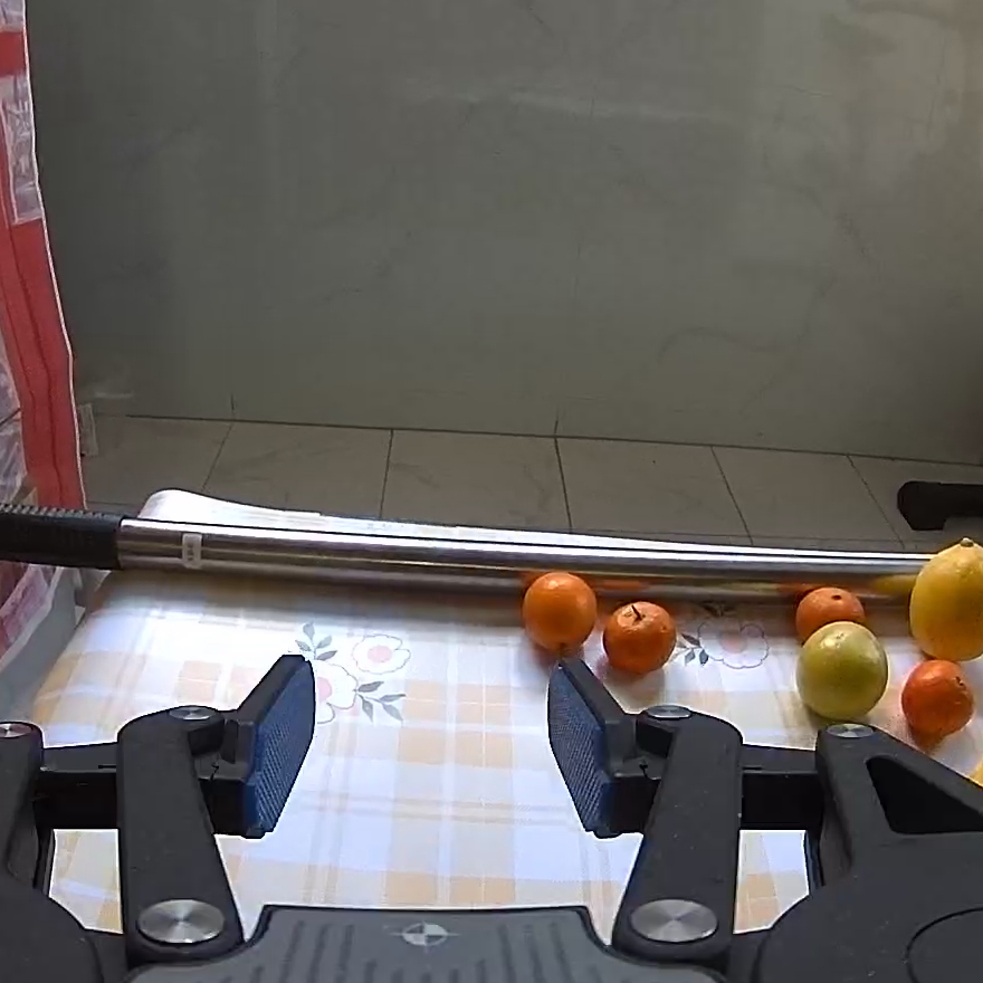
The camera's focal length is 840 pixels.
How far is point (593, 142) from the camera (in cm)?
123.7
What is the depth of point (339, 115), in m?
1.23
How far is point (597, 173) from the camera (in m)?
1.26
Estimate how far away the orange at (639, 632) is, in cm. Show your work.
True span: about 3.4 cm
Opposite edges: (639, 602), (639, 674)
Span in pixels = 674 - 602 = 72 px
Distance from the camera = focal length * true span / span in pixels = 840 * 3.4 / 72 = 39.7 cm
